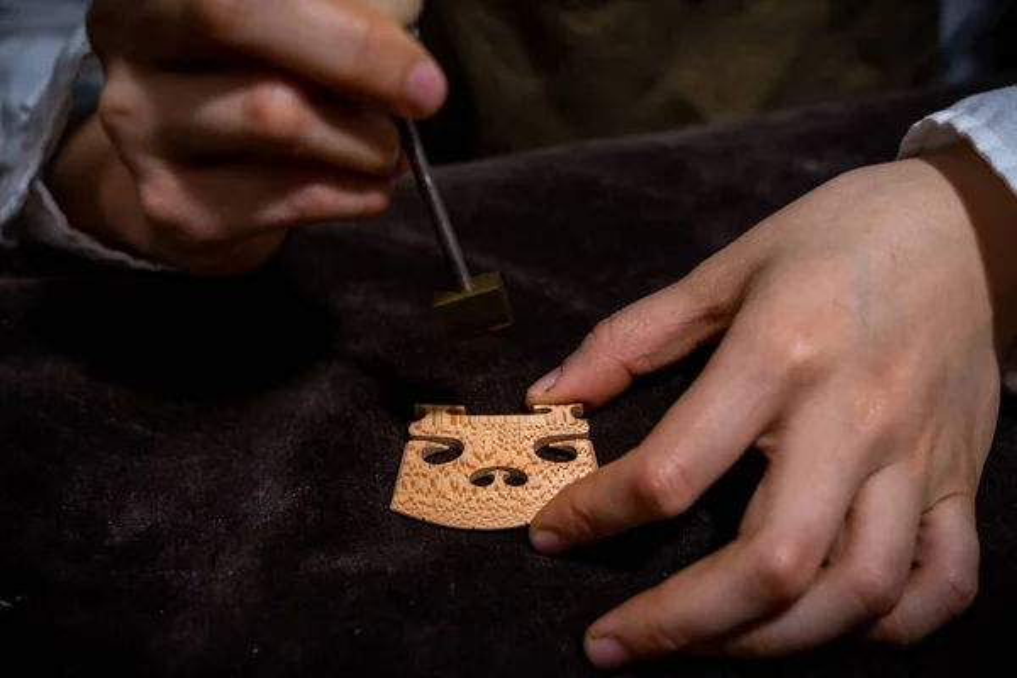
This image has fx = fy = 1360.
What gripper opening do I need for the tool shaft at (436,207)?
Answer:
0.4 cm.
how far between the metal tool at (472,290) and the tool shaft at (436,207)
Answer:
2.1 cm.
